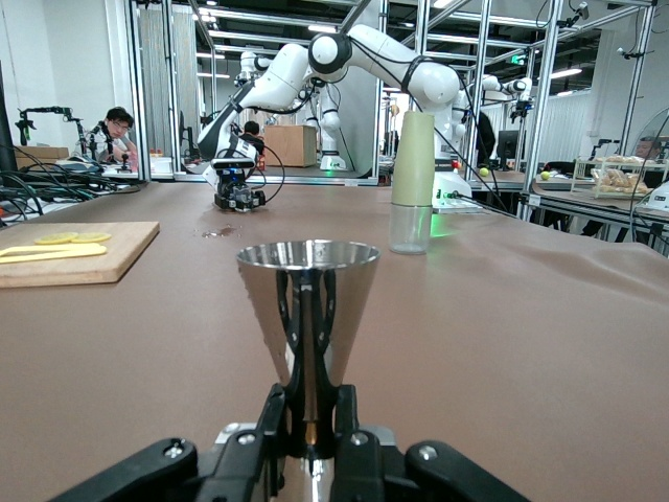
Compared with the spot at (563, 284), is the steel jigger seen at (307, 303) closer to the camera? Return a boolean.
True
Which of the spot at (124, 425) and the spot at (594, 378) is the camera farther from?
The spot at (594, 378)
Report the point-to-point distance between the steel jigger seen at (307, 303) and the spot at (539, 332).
Approx. 0.365 meters
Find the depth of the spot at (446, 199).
Approx. 1.178 meters
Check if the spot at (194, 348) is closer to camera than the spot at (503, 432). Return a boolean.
False
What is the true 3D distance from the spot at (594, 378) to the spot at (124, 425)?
Approx. 0.348 meters
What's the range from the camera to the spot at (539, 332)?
Approx. 0.405 meters
